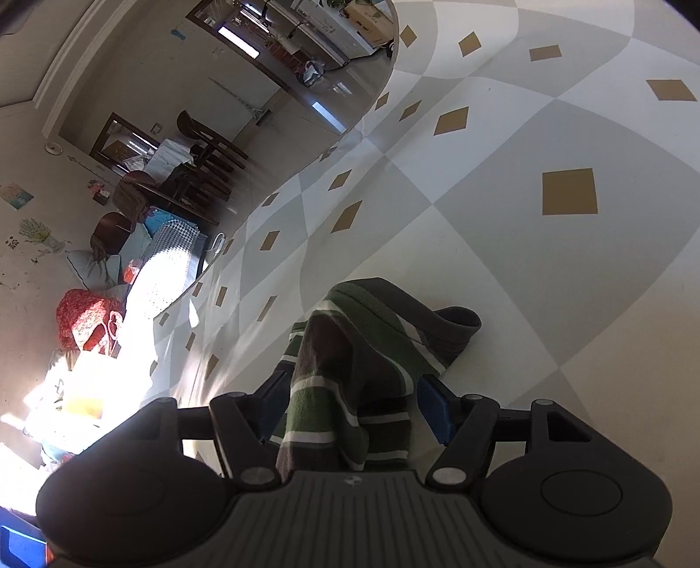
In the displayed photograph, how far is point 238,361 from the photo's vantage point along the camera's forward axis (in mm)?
415

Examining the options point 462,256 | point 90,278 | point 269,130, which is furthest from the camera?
point 269,130

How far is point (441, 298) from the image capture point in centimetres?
23.4

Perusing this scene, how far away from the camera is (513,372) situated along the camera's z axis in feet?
0.565

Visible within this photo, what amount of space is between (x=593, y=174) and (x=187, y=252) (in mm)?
2046

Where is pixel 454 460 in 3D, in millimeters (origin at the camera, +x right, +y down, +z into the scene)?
(22, 33, 61)

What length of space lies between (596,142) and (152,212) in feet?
7.598

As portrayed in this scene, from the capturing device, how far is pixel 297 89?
3.250 meters

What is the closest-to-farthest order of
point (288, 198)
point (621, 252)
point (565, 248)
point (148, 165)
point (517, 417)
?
point (517, 417) < point (621, 252) < point (565, 248) < point (288, 198) < point (148, 165)

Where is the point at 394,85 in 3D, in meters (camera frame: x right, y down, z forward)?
(0.090, -0.469, 0.585)

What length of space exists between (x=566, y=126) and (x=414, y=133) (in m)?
0.202

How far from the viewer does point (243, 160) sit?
2.843 metres

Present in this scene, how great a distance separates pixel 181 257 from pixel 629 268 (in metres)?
2.006

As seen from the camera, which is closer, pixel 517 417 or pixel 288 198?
pixel 517 417

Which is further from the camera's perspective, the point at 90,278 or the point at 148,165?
the point at 148,165

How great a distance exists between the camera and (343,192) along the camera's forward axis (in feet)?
1.632

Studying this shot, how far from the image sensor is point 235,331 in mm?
516

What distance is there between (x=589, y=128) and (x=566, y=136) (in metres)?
0.024

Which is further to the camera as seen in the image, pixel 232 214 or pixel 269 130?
pixel 269 130

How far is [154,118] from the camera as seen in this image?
3.324m

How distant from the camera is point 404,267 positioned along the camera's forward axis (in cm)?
27.5

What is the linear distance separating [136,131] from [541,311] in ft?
16.418

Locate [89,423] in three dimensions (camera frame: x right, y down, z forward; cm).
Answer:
(-76.7, 34.9, 67.3)
